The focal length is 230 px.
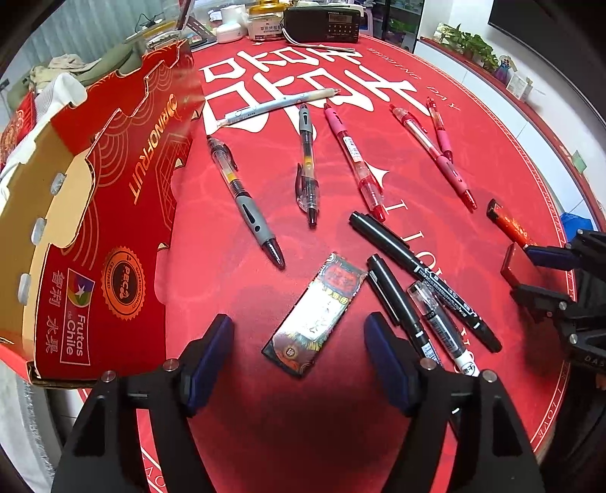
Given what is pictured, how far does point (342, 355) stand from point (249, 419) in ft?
0.204

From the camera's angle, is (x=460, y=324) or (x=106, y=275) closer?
(x=106, y=275)

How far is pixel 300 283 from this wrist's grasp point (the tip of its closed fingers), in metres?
0.021

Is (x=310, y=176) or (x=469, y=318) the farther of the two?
(x=310, y=176)

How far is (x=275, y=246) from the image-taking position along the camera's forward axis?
5.16 inches

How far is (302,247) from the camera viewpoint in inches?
5.49

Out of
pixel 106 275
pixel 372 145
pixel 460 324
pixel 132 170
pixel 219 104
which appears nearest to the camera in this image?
pixel 106 275

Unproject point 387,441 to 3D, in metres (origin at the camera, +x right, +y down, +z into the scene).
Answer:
(0.051, 0.103, 0.093)

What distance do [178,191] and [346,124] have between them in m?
0.159

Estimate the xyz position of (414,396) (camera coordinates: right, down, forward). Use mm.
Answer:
(39, 45, 60)

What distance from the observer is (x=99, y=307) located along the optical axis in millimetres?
68

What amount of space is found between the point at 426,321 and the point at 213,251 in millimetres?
136

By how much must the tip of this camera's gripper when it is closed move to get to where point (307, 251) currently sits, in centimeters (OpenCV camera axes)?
(0.7, -3.9, 0.8)

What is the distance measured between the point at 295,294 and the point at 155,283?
8.3cm

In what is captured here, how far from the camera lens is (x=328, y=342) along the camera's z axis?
0.386 ft

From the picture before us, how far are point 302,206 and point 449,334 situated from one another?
11.9cm

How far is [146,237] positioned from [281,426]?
12.8 cm

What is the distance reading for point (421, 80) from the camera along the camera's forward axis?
25.1cm

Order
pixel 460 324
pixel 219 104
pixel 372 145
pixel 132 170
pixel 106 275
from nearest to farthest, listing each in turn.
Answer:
pixel 106 275, pixel 132 170, pixel 460 324, pixel 372 145, pixel 219 104

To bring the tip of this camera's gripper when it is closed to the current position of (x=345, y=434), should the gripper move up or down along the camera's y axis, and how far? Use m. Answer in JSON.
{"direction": "down", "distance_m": 0.060}

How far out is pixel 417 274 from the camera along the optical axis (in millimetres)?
125

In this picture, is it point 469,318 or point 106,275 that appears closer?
point 106,275

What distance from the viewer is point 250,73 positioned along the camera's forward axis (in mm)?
247

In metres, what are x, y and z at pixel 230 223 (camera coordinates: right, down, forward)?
(-0.043, -0.023, 0.147)

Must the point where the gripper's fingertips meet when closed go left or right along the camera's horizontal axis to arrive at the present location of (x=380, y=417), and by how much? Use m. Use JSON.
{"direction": "right", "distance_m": 0.046}

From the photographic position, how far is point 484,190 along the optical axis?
0.524 feet

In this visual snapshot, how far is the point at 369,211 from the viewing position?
0.487 feet
